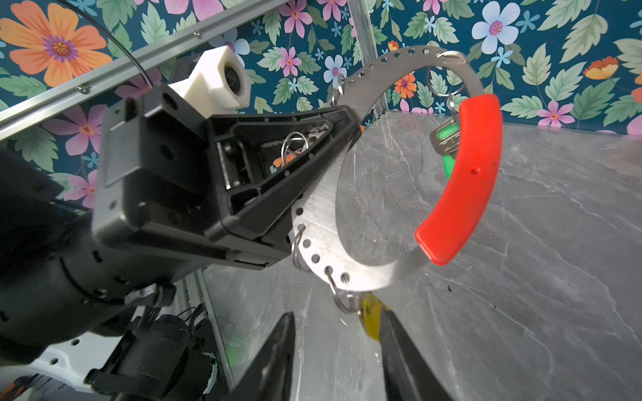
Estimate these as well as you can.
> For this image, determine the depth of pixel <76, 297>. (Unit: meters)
0.103 meters
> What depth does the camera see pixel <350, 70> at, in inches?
28.5 inches
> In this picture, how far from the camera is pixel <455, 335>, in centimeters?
28.3 centimeters
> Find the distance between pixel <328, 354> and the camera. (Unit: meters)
0.319 meters
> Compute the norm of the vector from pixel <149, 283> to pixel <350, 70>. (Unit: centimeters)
74.9 centimeters
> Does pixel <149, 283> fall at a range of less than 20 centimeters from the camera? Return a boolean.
true
